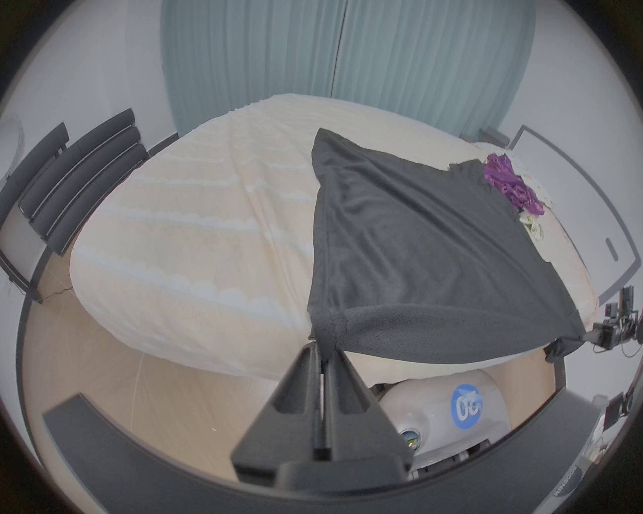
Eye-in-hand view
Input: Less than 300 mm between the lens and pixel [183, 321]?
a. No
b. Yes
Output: b
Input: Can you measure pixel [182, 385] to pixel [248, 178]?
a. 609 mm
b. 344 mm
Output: a
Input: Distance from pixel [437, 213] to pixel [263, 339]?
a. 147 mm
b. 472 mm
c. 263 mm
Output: c
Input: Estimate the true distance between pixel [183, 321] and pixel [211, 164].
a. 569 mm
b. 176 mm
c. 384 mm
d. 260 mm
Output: d
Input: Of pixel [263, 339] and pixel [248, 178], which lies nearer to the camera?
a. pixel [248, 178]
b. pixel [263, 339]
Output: b
